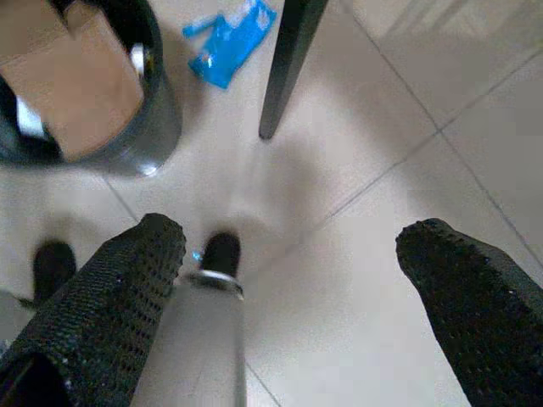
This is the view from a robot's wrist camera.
> The spot at (450, 310) to the spot at (74, 61), how far?
a. 20.1 inches
b. 96.4 inches
c. 44.0 inches
a
> Depth estimate for the spot at (74, 61), please.
a. 17.4 inches
b. 28.8 inches
a
> What distance separates the spot at (450, 310) from the camera?
a. 3.1 inches
b. 2.2 inches
a
> is the spot at (249, 86) closer than 10 inches to the camera
a. No
b. Yes
a
> How far does the camera sit from the spot at (320, 80)?
a. 24.3 inches
b. 13.7 inches
c. 4.4 inches
d. 7.8 inches
a
> Work out how far the spot at (484, 298) is from the camera's viewpoint.
a. 4.6 inches
b. 2.7 inches
c. 13.6 inches
d. 7.9 inches
b
> Which lies at a shorter distance from the camera: the spot at (444, 113) or the spot at (66, 127)?
a. the spot at (444, 113)
b. the spot at (66, 127)
b
